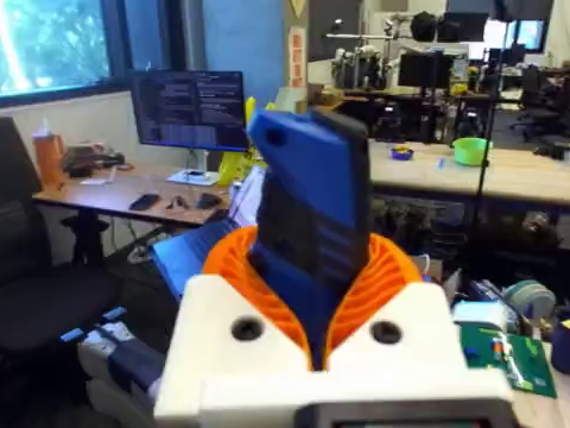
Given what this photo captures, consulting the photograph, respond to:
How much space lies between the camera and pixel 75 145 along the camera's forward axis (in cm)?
257.0

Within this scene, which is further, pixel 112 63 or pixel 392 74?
pixel 392 74

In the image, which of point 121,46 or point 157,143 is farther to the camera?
point 121,46

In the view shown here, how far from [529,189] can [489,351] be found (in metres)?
1.500

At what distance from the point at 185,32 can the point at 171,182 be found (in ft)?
5.043

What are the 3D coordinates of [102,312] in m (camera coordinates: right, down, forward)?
(-0.734, 0.396, 1.793)

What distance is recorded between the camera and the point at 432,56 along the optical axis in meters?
5.106

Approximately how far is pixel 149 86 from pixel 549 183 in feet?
6.648

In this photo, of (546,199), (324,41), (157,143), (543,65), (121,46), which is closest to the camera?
(546,199)

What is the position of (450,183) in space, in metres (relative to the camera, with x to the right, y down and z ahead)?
(0.834, -0.153, 2.150)

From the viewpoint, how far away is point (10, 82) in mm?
2280

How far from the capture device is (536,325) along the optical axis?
3.449 ft

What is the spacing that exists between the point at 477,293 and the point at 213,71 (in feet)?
4.659

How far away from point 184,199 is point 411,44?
6258mm

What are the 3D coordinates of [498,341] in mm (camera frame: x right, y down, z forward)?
(430, 258, 861)

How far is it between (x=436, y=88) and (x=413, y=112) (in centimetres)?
83.7

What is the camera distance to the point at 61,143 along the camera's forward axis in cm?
218.4

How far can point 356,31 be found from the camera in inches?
270.16

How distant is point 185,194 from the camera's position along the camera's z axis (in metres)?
1.982

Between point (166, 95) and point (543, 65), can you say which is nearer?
point (166, 95)

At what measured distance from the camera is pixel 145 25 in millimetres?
3069

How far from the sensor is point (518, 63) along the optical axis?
7417mm

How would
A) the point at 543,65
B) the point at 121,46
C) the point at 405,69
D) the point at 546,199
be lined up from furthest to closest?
1. the point at 543,65
2. the point at 405,69
3. the point at 121,46
4. the point at 546,199
